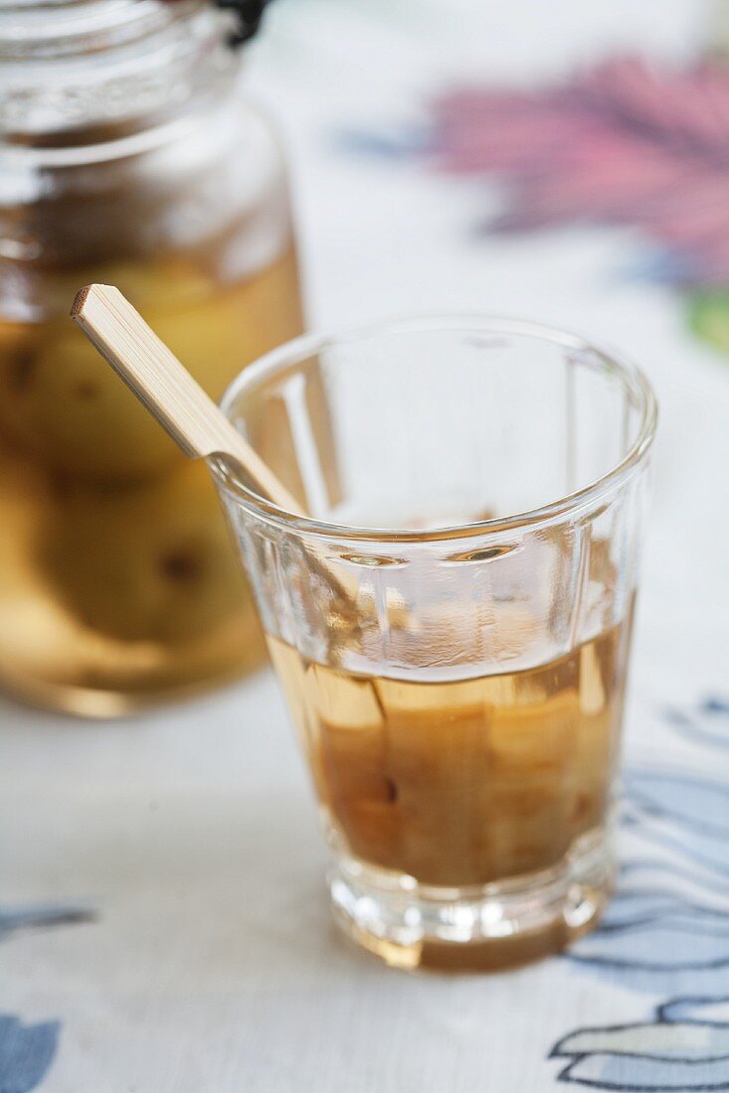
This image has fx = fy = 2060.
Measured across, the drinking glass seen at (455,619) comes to 62 mm.
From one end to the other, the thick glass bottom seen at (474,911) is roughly 46 mm.
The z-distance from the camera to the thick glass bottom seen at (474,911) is 349 mm.
